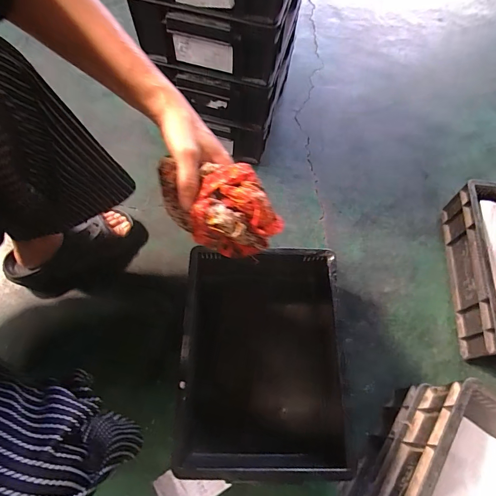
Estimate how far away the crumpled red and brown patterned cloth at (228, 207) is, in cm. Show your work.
Edges: (165, 208), (273, 208)
Actual size ≈ 11.4 cm
Size in pixels = 273 − 165 = 108 px
Focal length ≈ 350 px
Distance from the camera = focal length × actual size / size in pixels = 350 × 11.4 / 108 = 36.9 cm
